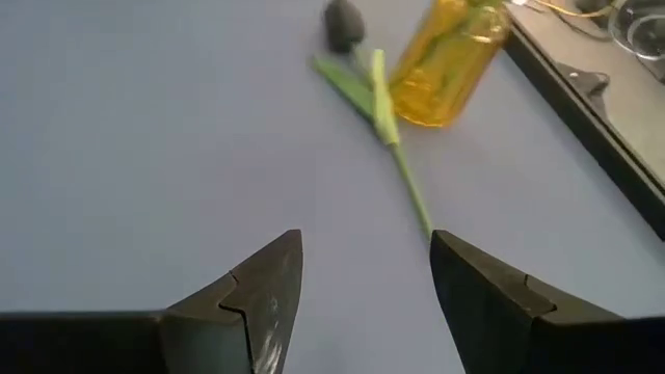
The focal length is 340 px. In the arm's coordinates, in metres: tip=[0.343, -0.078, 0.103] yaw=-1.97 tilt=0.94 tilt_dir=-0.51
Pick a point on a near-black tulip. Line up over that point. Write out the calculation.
Near-black tulip: at (341, 21)
Where the gripper would land: (327, 315)
Gap right in the picture ≈ 0.000 m
Gap up in the picture ≈ 0.236 m
Picture right, in the arm's axes = (cos(yaw), sin(yaw)) = (cos(-1.97), sin(-1.97)) = (-0.389, -0.921)
Picture up, in the arm's axes = (-sin(yaw), cos(yaw)) = (0.921, -0.389)
Move = gap right × picture right + gap up × picture up = 0.000 × (-0.389, -0.921) + 0.236 × (0.921, -0.389) = (0.217, -0.092) m
New position = tip + move = (0.343, -0.078) + (0.217, -0.092) = (0.560, -0.170) m
Distance to move = √(0.217² + (-0.092)²) = 0.236 m
Already lined up (within 0.02 m)? 0.236 ≥ 0.02, so no
